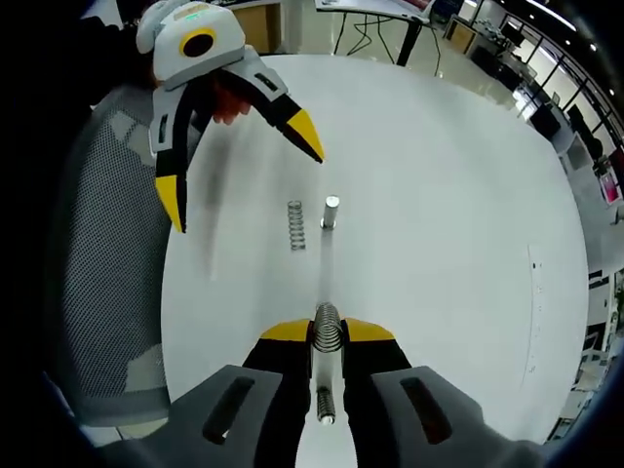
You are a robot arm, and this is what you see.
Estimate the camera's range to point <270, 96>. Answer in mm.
approx. 142 millimetres
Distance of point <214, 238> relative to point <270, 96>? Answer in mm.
approx. 160 millimetres
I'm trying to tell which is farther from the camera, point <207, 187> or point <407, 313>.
point <207, 187>
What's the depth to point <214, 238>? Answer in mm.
approx. 213 millimetres
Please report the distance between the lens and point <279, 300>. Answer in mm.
approx. 195 millimetres
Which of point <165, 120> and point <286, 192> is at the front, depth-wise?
point <165, 120>
